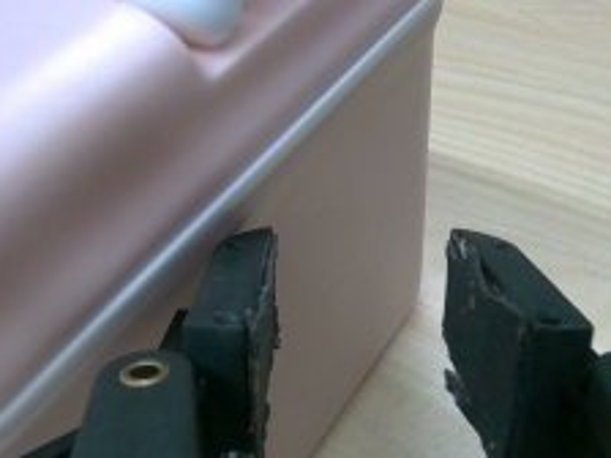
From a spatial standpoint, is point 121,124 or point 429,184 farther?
point 429,184

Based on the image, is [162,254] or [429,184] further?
[429,184]

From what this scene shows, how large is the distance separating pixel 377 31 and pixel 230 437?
0.309 ft

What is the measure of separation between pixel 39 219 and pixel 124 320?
0.021 m

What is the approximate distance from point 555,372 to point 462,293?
25 mm

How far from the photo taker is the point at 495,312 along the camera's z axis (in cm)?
8.3

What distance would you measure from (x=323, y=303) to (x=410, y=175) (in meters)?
0.050

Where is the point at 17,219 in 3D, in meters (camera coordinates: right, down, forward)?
(-0.043, -0.001, 0.088)

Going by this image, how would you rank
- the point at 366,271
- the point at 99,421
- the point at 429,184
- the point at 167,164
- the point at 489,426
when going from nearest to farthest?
1. the point at 99,421
2. the point at 489,426
3. the point at 167,164
4. the point at 366,271
5. the point at 429,184

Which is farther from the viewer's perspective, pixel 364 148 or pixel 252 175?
pixel 364 148

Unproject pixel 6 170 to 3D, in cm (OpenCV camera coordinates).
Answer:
(-4.4, -0.9, 8.7)

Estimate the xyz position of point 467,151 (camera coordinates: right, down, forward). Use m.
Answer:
(0.076, -0.036, 0.277)

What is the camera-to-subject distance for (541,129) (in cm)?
28.0

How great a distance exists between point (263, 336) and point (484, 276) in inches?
1.39

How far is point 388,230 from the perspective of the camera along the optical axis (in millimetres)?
184

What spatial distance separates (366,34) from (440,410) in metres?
0.127

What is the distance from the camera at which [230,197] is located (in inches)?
3.76

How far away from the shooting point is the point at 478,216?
0.250m

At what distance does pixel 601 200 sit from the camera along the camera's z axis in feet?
0.809

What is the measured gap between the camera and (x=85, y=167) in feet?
0.308

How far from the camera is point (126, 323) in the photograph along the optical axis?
0.085 metres

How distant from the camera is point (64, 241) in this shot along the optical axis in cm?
9.3

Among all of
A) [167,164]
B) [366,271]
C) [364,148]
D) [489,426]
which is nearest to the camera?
[489,426]
